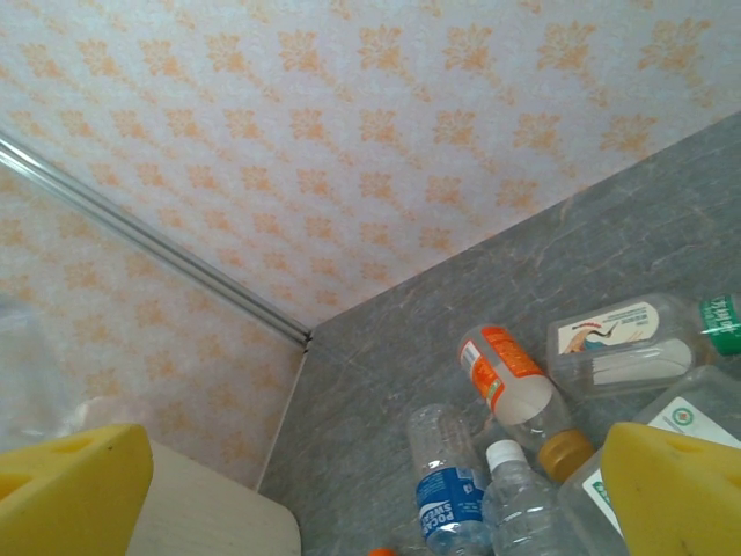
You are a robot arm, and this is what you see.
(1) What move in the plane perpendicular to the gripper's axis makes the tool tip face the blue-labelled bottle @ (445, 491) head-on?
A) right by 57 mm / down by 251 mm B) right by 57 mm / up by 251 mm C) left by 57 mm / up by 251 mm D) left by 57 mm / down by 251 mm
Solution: A
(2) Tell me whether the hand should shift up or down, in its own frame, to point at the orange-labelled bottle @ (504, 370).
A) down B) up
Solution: A
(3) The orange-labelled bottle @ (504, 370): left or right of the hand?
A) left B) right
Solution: B
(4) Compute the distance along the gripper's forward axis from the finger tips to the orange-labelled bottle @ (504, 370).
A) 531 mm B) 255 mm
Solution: B
